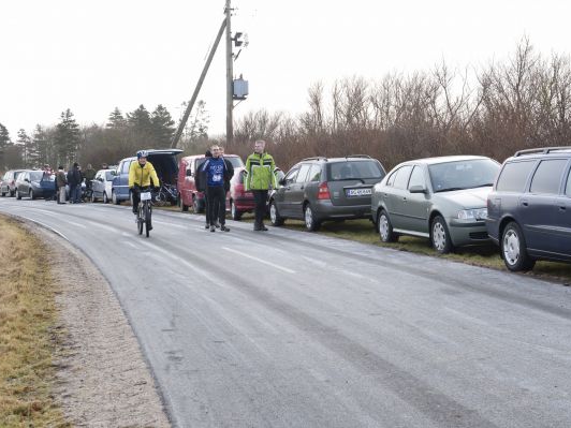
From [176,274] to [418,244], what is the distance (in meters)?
5.53

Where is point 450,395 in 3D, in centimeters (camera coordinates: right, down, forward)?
(111, 122, 534)

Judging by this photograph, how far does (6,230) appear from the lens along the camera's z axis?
22130mm

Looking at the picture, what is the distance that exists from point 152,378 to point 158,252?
9060 mm

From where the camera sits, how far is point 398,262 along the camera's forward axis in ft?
41.4

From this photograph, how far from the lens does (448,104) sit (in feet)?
84.9

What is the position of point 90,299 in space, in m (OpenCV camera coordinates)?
(-2.40, 1.06, 9.79)

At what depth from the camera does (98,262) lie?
1367cm

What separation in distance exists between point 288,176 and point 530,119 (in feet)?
21.1

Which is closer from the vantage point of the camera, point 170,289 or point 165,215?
point 170,289

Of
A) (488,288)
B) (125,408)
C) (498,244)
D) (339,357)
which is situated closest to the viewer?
(125,408)

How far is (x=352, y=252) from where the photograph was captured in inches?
561

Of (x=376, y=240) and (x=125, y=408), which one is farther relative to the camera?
(x=376, y=240)

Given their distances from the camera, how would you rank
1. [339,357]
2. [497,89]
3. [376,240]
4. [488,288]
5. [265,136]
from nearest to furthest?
[339,357]
[488,288]
[376,240]
[497,89]
[265,136]

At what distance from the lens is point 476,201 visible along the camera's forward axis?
515 inches

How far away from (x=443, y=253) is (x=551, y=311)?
5261 mm

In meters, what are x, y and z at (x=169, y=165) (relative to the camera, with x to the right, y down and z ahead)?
(-4.83, -2.00, 32.98)

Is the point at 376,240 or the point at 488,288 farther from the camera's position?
the point at 376,240

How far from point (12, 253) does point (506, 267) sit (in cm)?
945

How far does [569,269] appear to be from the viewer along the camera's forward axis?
36.6 feet

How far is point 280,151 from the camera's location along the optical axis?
32126 mm

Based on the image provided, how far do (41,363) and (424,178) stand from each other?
29.8 feet

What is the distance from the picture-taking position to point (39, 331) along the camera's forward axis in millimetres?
8038
